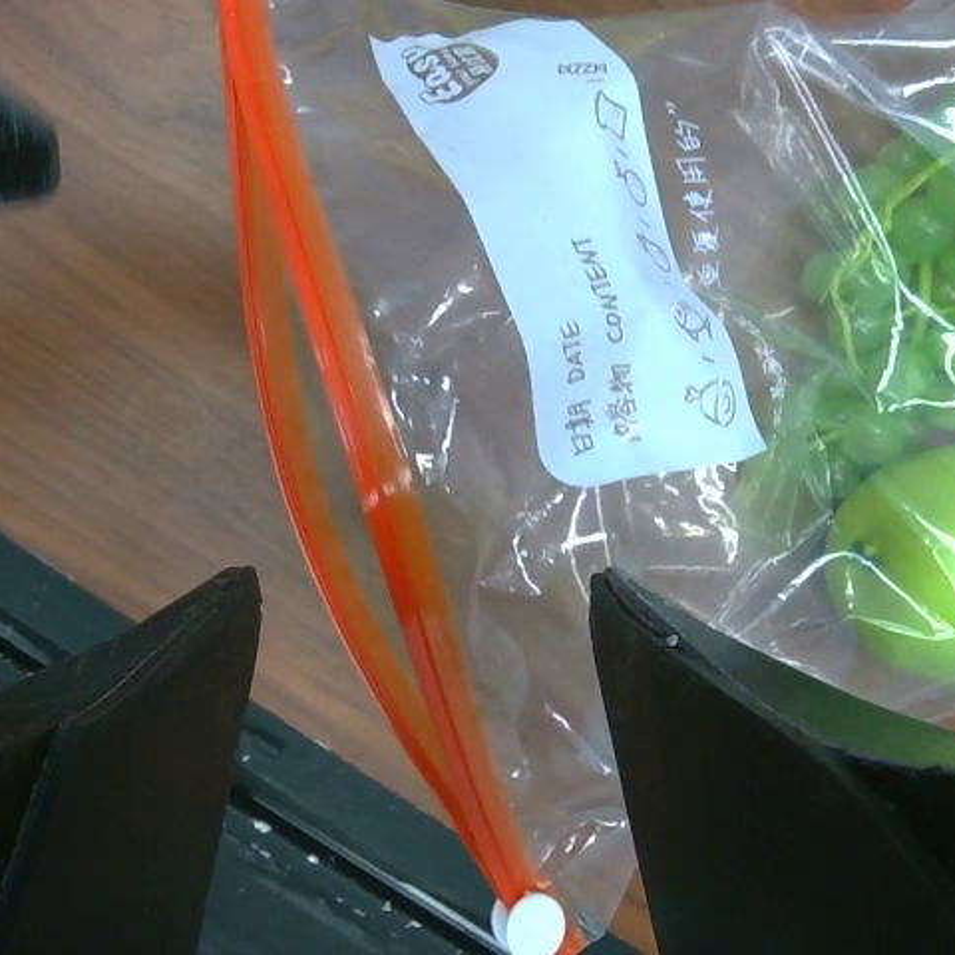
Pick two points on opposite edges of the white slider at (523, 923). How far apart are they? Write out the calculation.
True size ≈ 1.7 cm
Opposite edges: (492, 923), (566, 923)
Apparent size = 566 - 492 = 74 px
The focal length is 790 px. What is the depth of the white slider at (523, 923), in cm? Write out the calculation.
Depth = focal length · true size / apparent size = 790 · 1.7 / 74 = 18.1 cm
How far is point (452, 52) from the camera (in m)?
0.19
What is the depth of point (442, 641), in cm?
16.2
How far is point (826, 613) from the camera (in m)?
0.24
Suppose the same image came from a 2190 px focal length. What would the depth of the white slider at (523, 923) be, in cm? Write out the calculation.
Depth = focal length · true size / apparent size = 2190 · 1.7 / 74 = 50.3 cm
